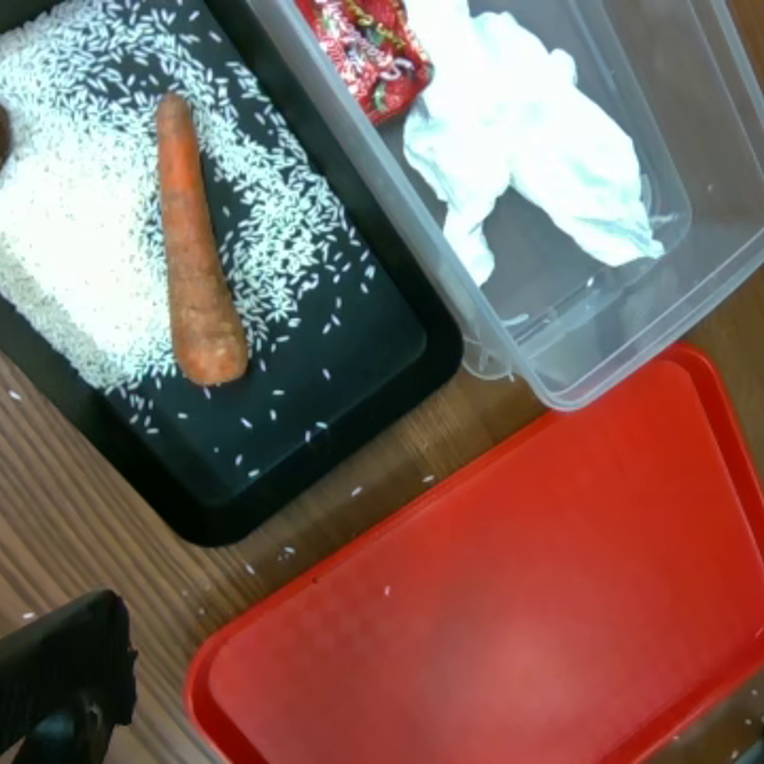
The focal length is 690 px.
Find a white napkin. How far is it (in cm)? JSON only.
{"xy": [506, 128], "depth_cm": 37.4}
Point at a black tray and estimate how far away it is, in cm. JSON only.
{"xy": [389, 359], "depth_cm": 41.4}
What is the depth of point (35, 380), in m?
0.343
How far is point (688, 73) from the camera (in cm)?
37.4
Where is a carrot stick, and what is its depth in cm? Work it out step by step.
Pixel: (209, 351)
Edge pixels: (161, 100), (217, 383)
Apparent size = sqrt((217 - 161)^2 + (383 - 100)^2) = 288 px
Actual size: about 14.2 cm
Distance = focal length * actual size / apparent size = 690 * 14.2 / 288 = 34.0 cm
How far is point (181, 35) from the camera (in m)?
0.344
